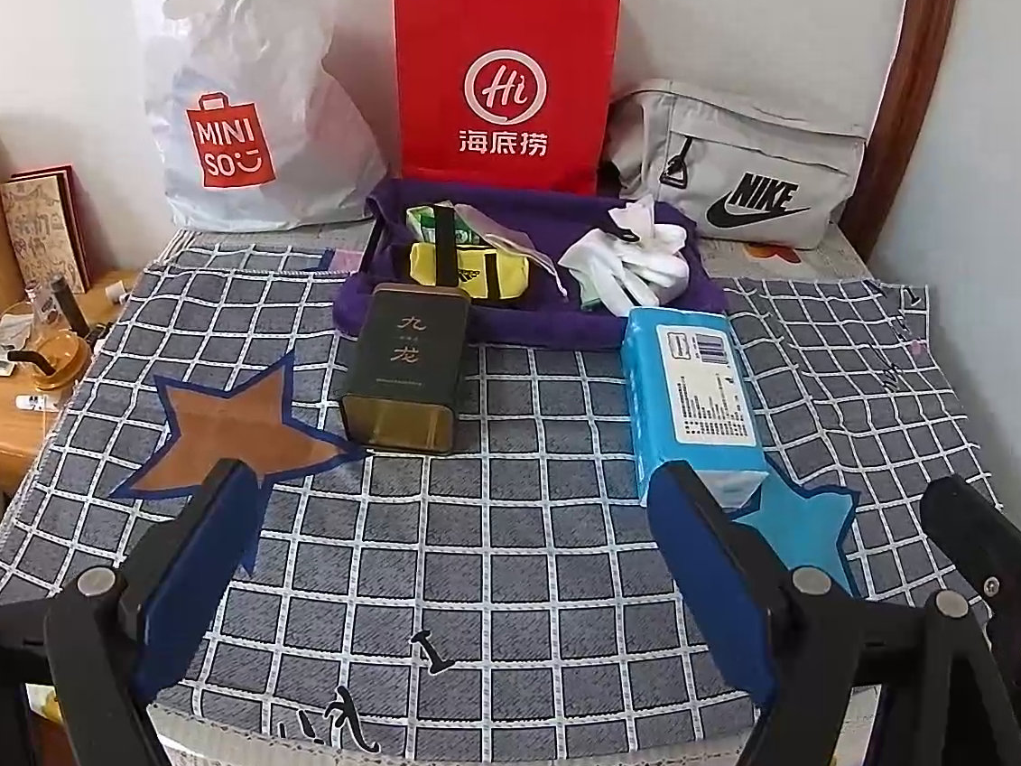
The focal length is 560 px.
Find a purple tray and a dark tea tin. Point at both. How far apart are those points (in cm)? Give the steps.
Purple tray: pixel (515, 322), depth ≈ 46.9 cm
Dark tea tin: pixel (405, 367), depth ≈ 38.5 cm
Offset in the image plane ≈ 9.1 cm
Depth offset = 46.9 − 38.5 = 8.4 cm
Total distance = √(offset in the image plane² + depth offset²) = √(9.1² + 8.4²) = 12.4 cm
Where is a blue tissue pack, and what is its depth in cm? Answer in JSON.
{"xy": [696, 406], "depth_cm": 36.7}
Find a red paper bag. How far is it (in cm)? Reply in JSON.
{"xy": [506, 79], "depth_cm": 53.6}
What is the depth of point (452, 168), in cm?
61.6
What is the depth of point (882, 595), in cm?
29.0
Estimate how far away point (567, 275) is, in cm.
55.5
